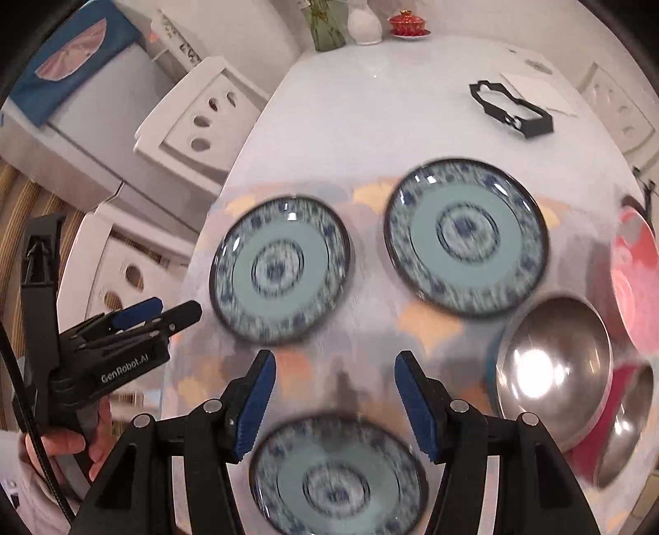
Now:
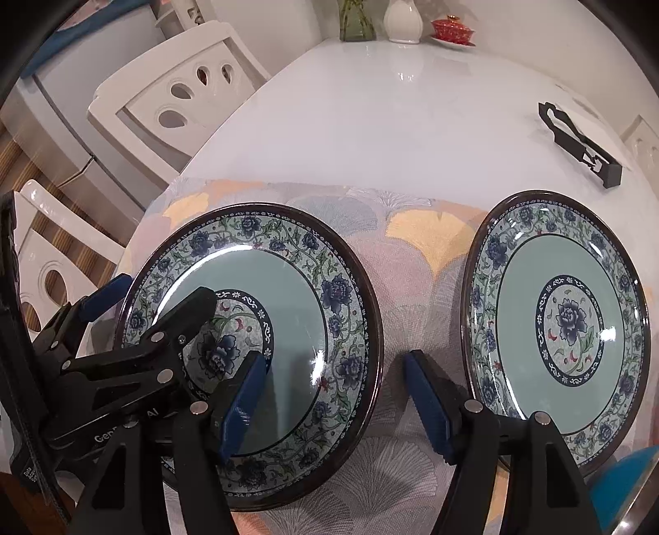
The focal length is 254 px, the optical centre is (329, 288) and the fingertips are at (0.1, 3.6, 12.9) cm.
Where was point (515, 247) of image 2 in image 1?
[422, 193]
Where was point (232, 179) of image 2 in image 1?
[264, 184]
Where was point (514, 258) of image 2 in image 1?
[422, 199]
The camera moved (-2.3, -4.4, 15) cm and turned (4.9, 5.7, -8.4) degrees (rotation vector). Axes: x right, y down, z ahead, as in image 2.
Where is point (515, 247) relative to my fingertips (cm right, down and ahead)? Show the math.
In image 1: (422, 193)
Lens distortion: too large to triangulate
Estimated depth ≈ 12.0 cm
Right of the camera ≈ 11.0 cm
Down from the camera ≈ -2.5 cm
Offset = (right, down, depth) − fingertips = (11.0, -2.5, 12.0) − (0.1, 3.6, 12.9) = (10.9, -6.1, -0.9) cm
Is that point where the fingertips would close? no
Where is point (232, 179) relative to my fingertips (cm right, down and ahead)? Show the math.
In image 1: (264, 184)
Lens distortion: too large to triangulate
Estimated depth ≈ 18.5 cm
Right of the camera ≈ -8.1 cm
Down from the camera ≈ -9.1 cm
Offset = (right, down, depth) − fingertips = (-8.1, -9.1, 18.5) − (0.1, 3.6, 12.9) = (-8.2, -12.7, 5.6) cm
Is that point where the fingertips would close? no
